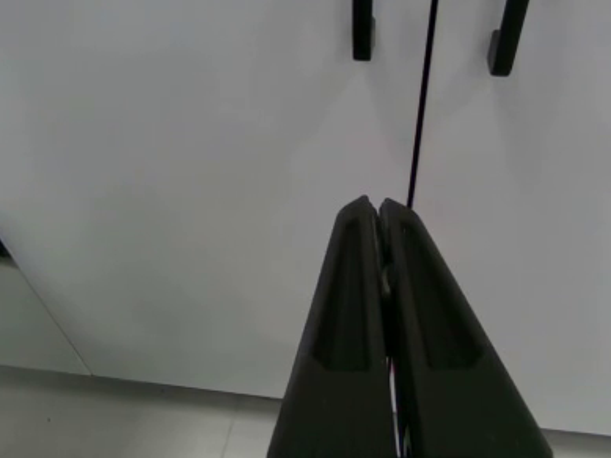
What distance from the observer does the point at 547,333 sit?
489 millimetres

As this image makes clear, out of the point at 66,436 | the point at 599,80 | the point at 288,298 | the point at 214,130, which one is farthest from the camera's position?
the point at 66,436

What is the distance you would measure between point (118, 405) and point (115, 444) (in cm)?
5.7

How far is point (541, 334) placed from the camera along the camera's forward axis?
492mm

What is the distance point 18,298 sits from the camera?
0.587 m

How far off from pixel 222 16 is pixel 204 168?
4.91 inches

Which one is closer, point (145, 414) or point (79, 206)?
point (79, 206)

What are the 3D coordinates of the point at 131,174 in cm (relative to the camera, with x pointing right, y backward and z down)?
(-14.1, -42.0, -4.4)

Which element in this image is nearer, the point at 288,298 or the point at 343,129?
the point at 343,129

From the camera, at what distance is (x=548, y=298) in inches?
17.83

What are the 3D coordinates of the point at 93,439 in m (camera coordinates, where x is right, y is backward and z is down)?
(-0.299, -0.733, 0.299)

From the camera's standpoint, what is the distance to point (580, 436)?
0.723m

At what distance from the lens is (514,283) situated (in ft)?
1.457

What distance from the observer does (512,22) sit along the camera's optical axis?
26.7cm

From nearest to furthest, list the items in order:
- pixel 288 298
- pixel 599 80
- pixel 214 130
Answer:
1. pixel 599 80
2. pixel 214 130
3. pixel 288 298

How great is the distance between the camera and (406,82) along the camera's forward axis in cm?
32.3

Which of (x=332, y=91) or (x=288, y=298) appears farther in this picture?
(x=288, y=298)

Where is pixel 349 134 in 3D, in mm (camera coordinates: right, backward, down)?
(31, -358, -67)

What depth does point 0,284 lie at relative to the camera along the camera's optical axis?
1.874 ft

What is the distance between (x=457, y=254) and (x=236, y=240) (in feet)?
0.636

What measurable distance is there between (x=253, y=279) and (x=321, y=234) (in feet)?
0.315

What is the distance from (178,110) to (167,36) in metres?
0.055

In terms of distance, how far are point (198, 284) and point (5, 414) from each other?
0.477 m
